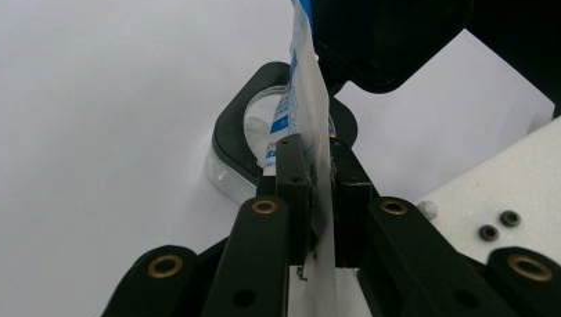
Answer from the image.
what depth is the surface at <99, 93> at
Answer in a sentence.

The depth is 0.228 m.

From the camera's point of view, is the surface at <216, 111> more than 0.4 m away?

no

I want to know how far the surface at <99, 93> is from the surface at <477, 71>. Tell me briefly.

Looks like 0.413 m.

Depth-wise, the surface at <477, 71> or the surface at <243, 259>: which comes first? Answer in a sentence.

The nearer one is the surface at <243, 259>.

